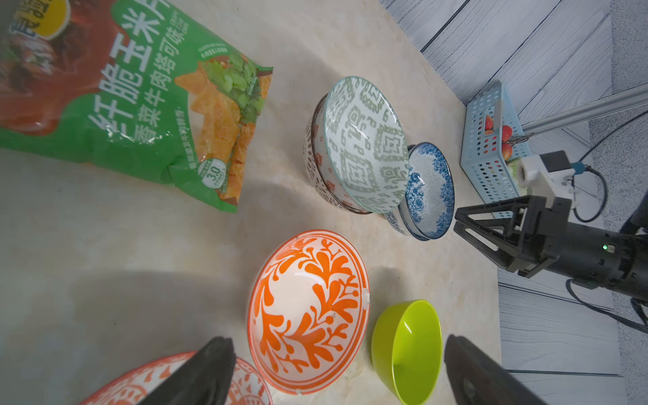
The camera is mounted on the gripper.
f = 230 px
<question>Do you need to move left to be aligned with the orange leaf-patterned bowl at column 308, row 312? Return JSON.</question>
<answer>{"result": true}</answer>
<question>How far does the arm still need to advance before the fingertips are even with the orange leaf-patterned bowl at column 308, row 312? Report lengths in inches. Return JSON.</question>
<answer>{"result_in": 3.6}</answer>
